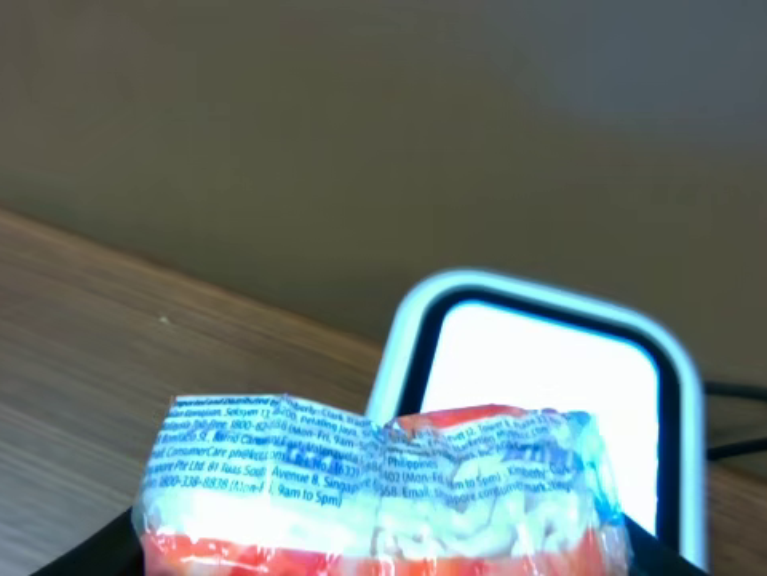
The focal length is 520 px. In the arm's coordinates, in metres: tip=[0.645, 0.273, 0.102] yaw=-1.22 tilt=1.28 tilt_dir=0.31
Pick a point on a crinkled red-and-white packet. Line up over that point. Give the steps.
Crinkled red-and-white packet: at (382, 479)
Spot straight below the gripper: below the picture
Gap right in the picture ≈ -0.002 m
Gap up in the picture ≈ -0.015 m, after correcting for the viewing angle (in raw pixels, the point is above the landing spot)
Picture right, in the arm's axes = (cos(yaw), sin(yaw)) = (cos(-1.22), sin(-1.22)) = (0.344, -0.939)
Picture up, in the arm's axes = (-sin(yaw), cos(yaw)) = (0.939, 0.344)
Move = gap right × picture right + gap up × picture up = -0.002 × (0.344, -0.939) + (-0.015) × (0.939, 0.344) = (-0.015, -0.003) m
Target = tip + move = (0.645, 0.273) + (-0.015, -0.003) = (0.630, 0.270) m
Distance to move = √((-0.015)² + (-0.003)²) = 0.015 m
Lined up before the move (within 0.02 m)? 0.015 < 0.02, so yes
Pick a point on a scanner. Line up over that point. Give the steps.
Scanner: at (542, 376)
Spot straight below the gripper: below the picture
Gap right in the picture ≈ 0.052 m
Gap up in the picture ≈ 0.048 m
Picture right, in the arm's axes = (cos(yaw), sin(yaw)) = (cos(-1.22), sin(-1.22)) = (0.344, -0.939)
Picture up, in the arm's axes = (-sin(yaw), cos(yaw)) = (0.939, 0.344)
Move = gap right × picture right + gap up × picture up = 0.052 × (0.344, -0.939) + 0.048 × (0.939, 0.344) = (0.063, -0.032) m
Target = tip + move = (0.645, 0.273) + (0.063, -0.032) = (0.708, 0.241) m
Distance to move = √(0.063² + (-0.032)²) = 0.071 m
Lined up before the move (within 0.02 m)? 0.071 ≥ 0.02, so no
